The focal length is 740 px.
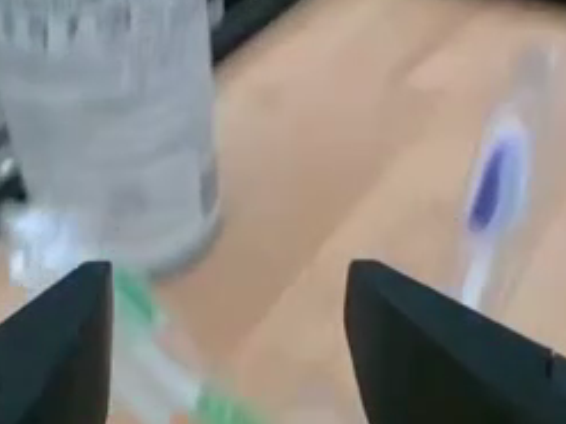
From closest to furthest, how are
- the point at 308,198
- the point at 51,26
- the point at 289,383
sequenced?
1. the point at 51,26
2. the point at 289,383
3. the point at 308,198

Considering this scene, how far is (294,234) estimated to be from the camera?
41.9 centimetres

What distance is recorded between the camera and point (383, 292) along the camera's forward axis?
9.7 cm

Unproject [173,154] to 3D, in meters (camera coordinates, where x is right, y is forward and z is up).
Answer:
(-0.053, 0.348, 0.027)

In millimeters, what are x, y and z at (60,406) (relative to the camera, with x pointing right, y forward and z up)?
(-22, 73, -20)

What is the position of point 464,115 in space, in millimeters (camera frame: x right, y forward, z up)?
(114, 502, 63)

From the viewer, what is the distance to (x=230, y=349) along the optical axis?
0.361 m

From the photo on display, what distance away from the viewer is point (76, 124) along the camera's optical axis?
0.317 meters

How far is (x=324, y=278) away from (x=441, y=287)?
57 millimetres

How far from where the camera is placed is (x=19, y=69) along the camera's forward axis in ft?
0.993

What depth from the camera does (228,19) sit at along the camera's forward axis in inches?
22.93

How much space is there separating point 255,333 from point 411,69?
259 mm

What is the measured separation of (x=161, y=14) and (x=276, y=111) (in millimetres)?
211

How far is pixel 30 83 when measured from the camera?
0.306 meters

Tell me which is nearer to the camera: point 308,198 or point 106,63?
point 106,63

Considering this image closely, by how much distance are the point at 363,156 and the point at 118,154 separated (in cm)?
18.5

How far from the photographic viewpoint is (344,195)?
0.444 meters

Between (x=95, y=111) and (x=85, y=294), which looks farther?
(x=95, y=111)

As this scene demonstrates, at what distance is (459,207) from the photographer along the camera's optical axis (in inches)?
17.15

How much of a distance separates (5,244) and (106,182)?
0.108 metres

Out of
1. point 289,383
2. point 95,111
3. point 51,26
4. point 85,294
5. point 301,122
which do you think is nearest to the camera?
point 85,294

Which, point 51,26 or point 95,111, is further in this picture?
point 95,111

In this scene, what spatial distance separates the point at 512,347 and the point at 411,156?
394 millimetres
